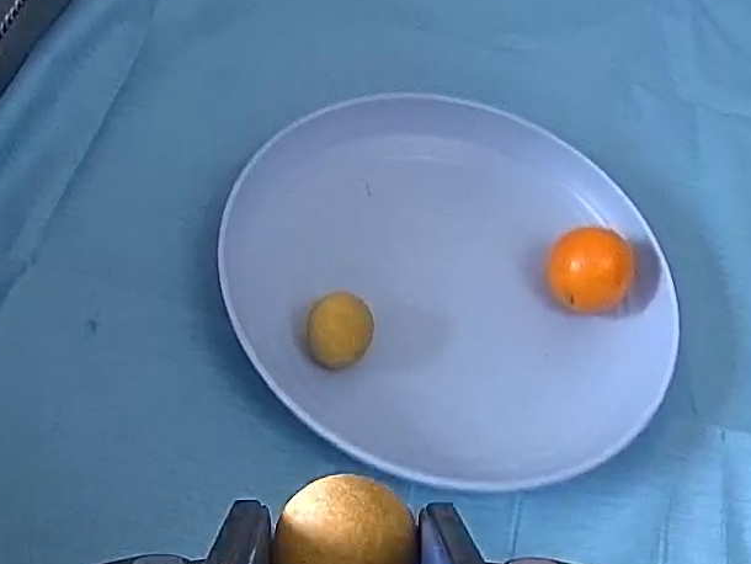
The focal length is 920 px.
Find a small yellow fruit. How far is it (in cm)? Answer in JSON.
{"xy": [339, 330], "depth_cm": 35.4}
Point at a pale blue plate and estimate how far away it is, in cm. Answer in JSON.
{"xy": [449, 416], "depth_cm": 36.1}
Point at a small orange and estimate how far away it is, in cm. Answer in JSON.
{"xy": [587, 269], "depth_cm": 38.5}
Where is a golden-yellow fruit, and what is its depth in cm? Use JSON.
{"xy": [345, 554], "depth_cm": 12.8}
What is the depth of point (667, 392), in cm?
38.8
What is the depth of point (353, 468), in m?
0.34
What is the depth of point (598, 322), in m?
0.40
